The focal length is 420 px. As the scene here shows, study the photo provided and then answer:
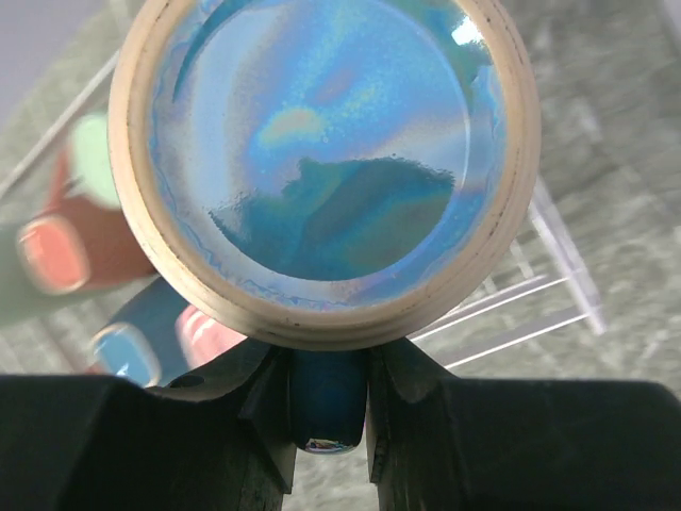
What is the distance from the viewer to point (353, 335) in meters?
0.084

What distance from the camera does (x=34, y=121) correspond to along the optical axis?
43.4 centimetres

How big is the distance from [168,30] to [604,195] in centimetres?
29.9

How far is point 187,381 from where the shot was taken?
7.5 cm

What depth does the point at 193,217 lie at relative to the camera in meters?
0.080

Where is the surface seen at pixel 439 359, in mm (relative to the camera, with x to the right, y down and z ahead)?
(80, 93, 367)

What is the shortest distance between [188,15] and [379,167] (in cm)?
4.6

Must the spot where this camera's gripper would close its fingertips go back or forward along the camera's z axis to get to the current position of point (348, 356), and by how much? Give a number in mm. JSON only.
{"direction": "back", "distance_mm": 47}

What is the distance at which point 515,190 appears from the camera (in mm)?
82

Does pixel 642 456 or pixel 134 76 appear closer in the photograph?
pixel 642 456

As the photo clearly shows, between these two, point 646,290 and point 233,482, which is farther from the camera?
point 646,290

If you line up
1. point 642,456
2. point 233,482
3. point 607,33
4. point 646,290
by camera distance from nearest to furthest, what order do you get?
point 642,456 < point 233,482 < point 607,33 < point 646,290

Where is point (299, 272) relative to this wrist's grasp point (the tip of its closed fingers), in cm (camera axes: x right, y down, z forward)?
(-0.5, -1.5, -6.4)

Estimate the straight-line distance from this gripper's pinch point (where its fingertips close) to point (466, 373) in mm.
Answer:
254

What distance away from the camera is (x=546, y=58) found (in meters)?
0.275

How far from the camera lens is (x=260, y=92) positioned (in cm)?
8.3

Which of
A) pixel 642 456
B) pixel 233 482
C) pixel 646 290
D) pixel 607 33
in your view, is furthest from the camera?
pixel 646 290

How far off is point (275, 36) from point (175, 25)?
19 mm

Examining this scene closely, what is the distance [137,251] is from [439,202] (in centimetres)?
26.3

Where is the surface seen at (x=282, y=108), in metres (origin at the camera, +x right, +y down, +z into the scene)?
(-0.013, -0.029, 0.084)

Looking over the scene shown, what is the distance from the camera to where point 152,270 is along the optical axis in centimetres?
31.4

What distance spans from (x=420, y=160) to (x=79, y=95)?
445mm

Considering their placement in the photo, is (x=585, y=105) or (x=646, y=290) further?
(x=646, y=290)

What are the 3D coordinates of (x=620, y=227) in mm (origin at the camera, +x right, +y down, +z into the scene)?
(192, -18, 291)

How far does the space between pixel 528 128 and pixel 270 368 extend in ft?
0.233

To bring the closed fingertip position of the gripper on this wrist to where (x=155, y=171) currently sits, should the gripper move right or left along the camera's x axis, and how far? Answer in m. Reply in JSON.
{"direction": "left", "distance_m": 0.031}

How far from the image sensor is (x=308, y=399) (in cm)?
10.4
